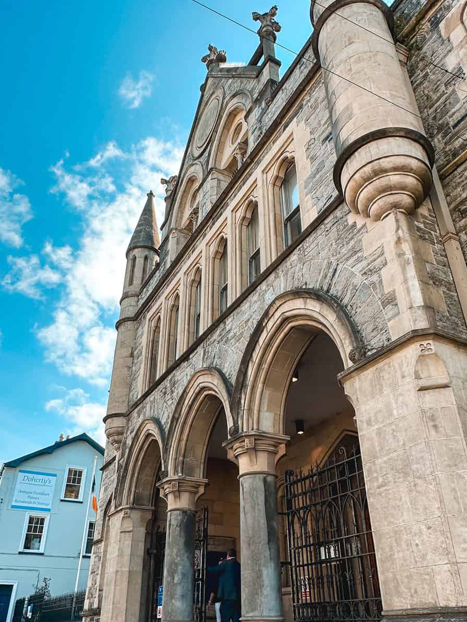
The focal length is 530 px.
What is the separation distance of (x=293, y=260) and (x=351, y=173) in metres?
1.69

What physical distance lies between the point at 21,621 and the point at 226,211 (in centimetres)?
2066

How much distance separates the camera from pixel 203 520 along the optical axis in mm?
9568

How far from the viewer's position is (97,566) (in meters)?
12.7

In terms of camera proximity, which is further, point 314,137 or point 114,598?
point 114,598

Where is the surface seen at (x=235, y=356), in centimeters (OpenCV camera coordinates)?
(3, 70, 813)

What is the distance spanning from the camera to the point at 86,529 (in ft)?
86.7

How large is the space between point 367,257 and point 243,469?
125 inches

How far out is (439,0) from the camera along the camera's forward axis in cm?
714

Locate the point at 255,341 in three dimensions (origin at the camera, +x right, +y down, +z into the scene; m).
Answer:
(0.31, 0.42, 7.43)

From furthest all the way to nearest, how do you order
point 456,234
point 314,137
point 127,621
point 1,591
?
point 1,591, point 127,621, point 314,137, point 456,234

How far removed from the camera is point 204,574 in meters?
9.09

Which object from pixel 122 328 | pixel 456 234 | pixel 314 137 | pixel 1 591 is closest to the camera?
pixel 456 234

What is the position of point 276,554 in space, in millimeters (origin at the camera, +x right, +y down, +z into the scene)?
(525, 2948, 6382)

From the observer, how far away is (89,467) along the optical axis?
1154 inches

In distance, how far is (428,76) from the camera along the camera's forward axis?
6.98 meters

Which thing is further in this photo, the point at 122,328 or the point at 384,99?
the point at 122,328

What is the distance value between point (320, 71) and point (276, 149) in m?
1.38

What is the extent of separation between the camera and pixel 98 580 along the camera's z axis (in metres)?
12.2

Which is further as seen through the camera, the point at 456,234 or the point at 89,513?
the point at 89,513

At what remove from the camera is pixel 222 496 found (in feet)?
40.3

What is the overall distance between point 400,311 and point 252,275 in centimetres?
448

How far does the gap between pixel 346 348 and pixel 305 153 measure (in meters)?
3.76
